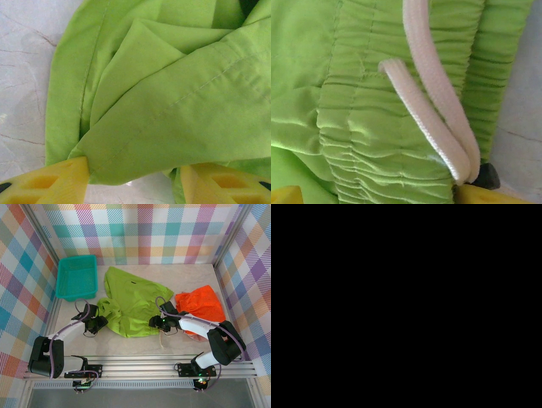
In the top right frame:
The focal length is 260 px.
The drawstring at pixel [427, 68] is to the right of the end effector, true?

Yes

